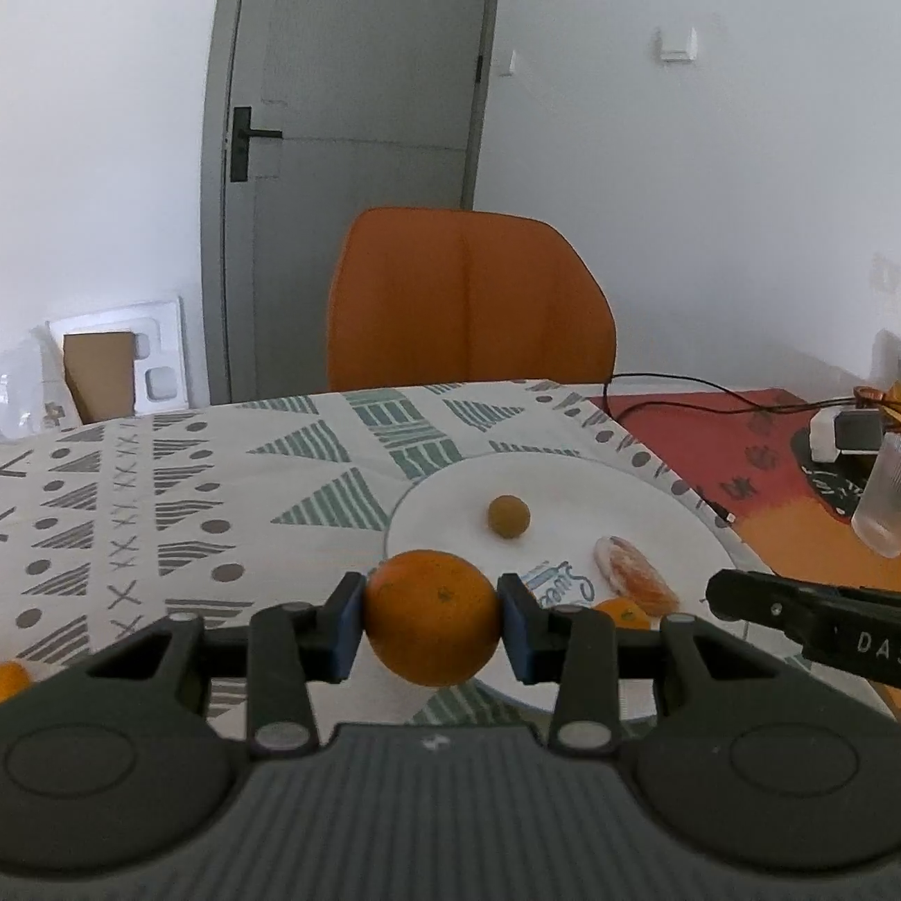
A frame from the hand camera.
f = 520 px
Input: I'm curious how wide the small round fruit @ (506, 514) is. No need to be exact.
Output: 1 inch
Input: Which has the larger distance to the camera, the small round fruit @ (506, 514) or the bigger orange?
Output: the small round fruit
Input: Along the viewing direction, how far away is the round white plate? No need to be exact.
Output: 14 inches
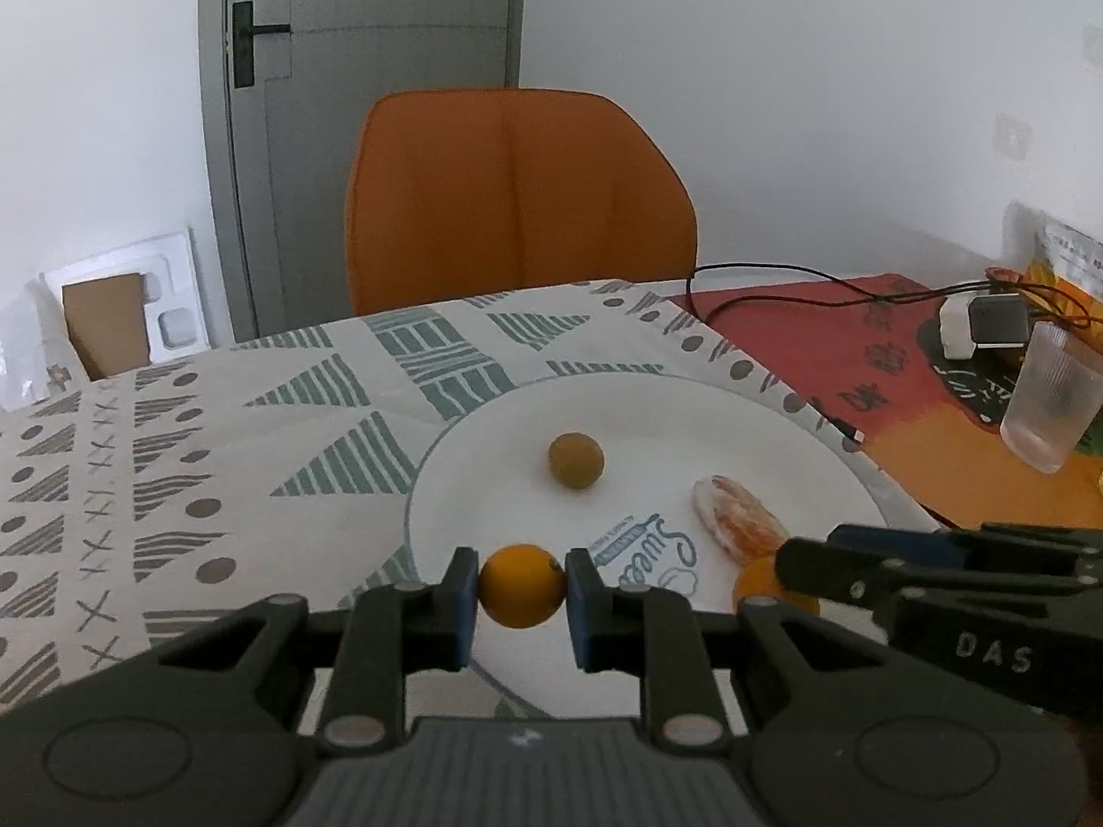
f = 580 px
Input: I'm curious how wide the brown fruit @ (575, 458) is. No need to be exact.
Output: 1 inch
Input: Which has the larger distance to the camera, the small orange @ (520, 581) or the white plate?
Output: the white plate
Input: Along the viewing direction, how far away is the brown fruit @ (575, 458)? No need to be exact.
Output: 11 inches
